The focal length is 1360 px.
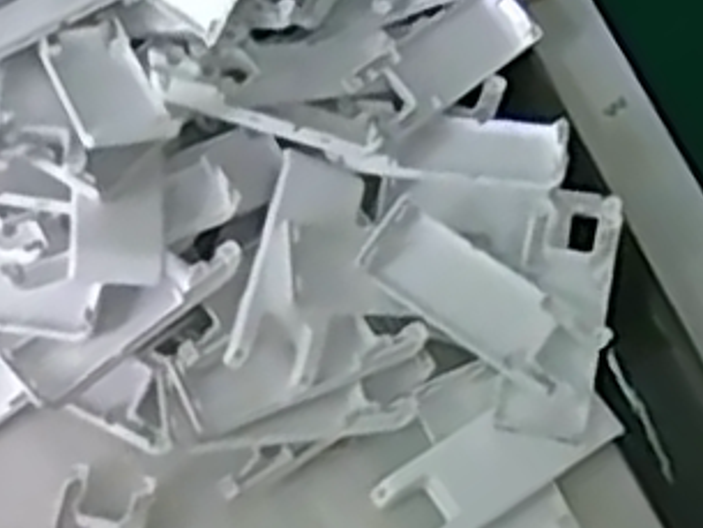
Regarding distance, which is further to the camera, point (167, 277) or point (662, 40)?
point (662, 40)

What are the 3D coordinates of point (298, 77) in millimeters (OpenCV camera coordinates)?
(-24, -85, 619)

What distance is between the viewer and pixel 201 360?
0.570 m

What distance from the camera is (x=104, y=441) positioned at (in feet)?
1.884

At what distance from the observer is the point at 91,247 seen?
56.3 cm

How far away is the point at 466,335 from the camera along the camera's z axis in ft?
1.905

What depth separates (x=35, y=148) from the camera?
1.837 ft

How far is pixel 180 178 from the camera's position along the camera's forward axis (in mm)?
607

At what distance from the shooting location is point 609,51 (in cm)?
68.4

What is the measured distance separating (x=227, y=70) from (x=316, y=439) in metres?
0.170

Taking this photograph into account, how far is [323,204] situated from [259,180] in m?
0.032

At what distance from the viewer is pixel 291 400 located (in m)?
0.571

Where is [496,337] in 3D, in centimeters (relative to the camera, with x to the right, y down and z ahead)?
(6.1, 3.1, 57.9)

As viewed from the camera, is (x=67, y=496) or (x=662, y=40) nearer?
(x=67, y=496)

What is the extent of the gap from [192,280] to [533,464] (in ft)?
0.526

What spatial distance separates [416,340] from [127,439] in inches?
5.08

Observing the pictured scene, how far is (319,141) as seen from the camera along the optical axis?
23.67 inches

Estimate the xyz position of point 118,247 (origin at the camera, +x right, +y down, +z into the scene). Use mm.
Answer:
(-97, -7, 564)

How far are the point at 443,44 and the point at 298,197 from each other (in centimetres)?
10.8

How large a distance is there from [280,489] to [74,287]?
0.395ft
